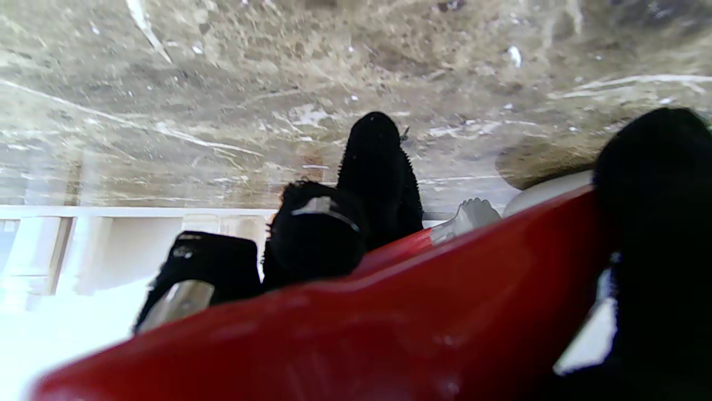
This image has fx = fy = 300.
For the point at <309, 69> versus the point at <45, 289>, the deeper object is the point at <45, 289>.
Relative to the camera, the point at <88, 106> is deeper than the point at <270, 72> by 0.03 meters.
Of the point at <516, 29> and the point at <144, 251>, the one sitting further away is the point at <144, 251>.
